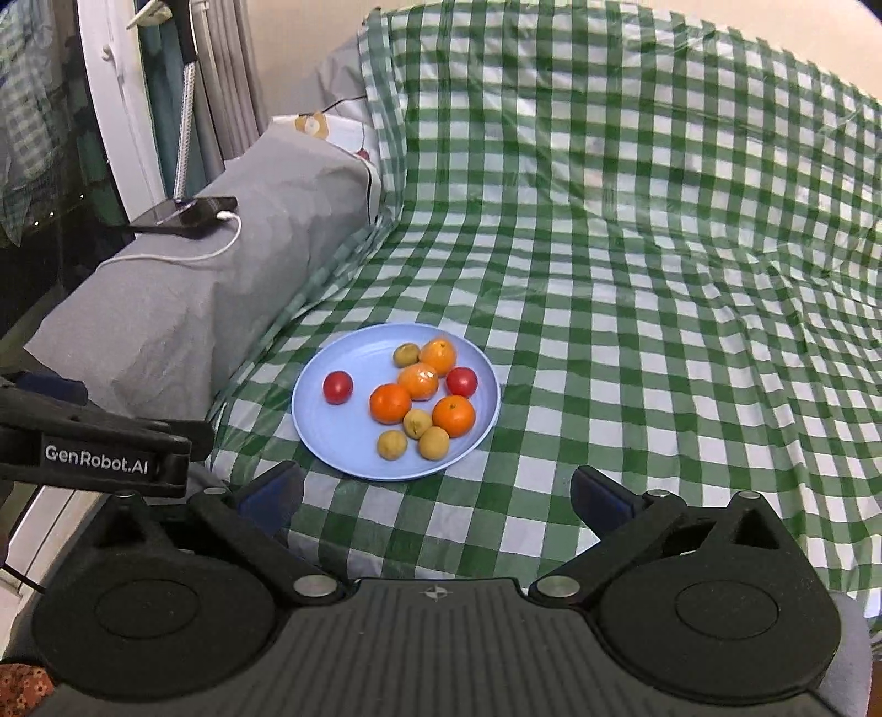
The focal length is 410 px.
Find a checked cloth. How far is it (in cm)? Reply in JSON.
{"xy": [632, 200], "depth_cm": 61.2}
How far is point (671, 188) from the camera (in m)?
0.581
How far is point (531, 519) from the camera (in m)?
0.309
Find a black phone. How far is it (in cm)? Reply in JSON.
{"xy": [191, 217], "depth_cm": 37.5}
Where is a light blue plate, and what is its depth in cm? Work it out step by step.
Location: (341, 437)
Opposite edges: (291, 402), (500, 402)
Apparent size = 500 - 291 = 209 px
Real size ~ 19.6 cm
Depth = focal length * real size / apparent size = 410 * 19.6 / 209 = 38.4 cm
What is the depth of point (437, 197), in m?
0.686
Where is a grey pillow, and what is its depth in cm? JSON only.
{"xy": [154, 337], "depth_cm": 31.0}
